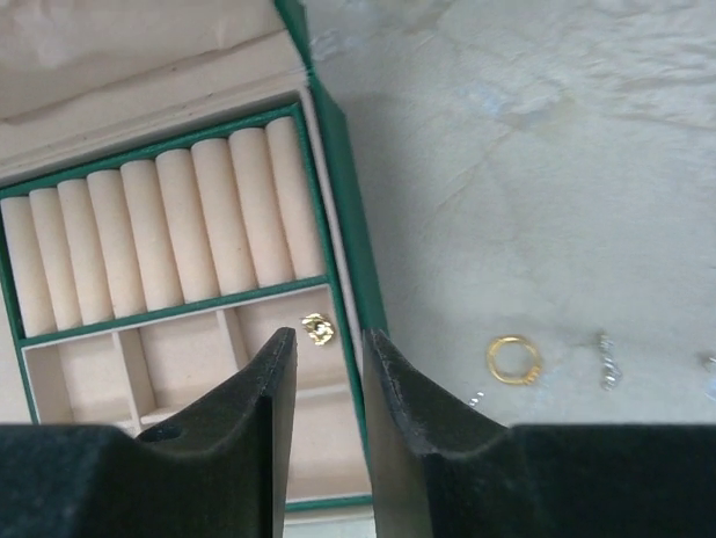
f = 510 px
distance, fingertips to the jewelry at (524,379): 125 millimetres
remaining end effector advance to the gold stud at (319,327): 34 millimetres
